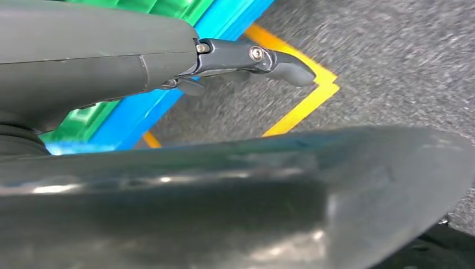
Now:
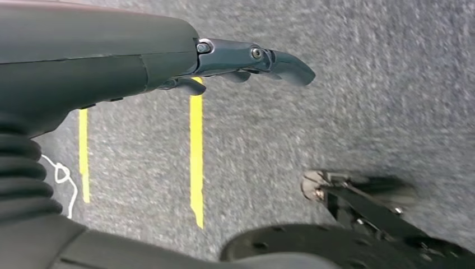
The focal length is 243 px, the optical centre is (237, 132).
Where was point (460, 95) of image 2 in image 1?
out of view
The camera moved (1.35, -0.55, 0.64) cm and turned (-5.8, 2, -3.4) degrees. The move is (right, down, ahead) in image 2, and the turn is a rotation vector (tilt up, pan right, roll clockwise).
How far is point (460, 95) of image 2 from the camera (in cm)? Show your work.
Same point in image 1: out of view, so can't triangulate
Estimated depth ≈ 30.4 cm
